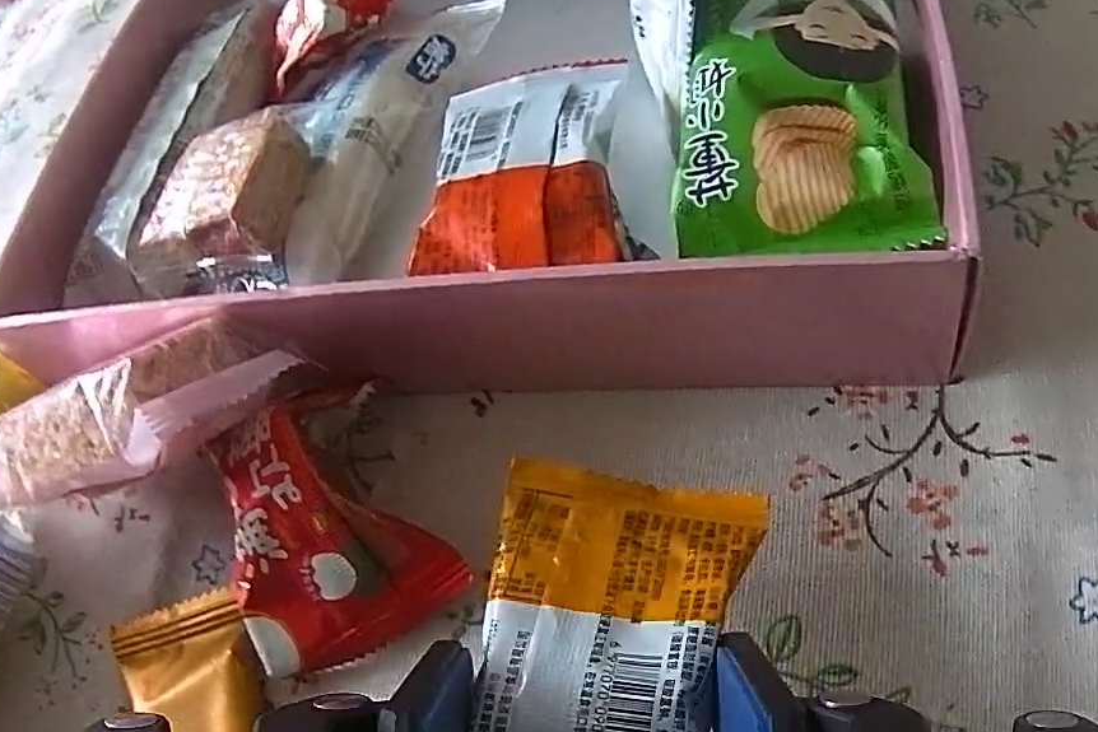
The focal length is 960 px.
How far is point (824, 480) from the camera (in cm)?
18.0
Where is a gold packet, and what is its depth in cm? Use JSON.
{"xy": [186, 657], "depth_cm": 18.6}
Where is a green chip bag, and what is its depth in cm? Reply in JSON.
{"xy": [795, 152], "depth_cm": 17.6}
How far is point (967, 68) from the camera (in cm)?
22.0
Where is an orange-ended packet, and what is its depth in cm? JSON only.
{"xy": [526, 197], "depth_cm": 19.3}
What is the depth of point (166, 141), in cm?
23.7
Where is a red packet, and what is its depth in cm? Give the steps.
Position in the image: (335, 577)
Opposite edges: (247, 422), (382, 644)
Apparent size = √((382 - 247)² + (644 - 422)²) = 260 px
Actual size ≈ 5.1 cm
Depth = focal length · actual size / apparent size = 960 · 5.1 / 260 = 18.8 cm
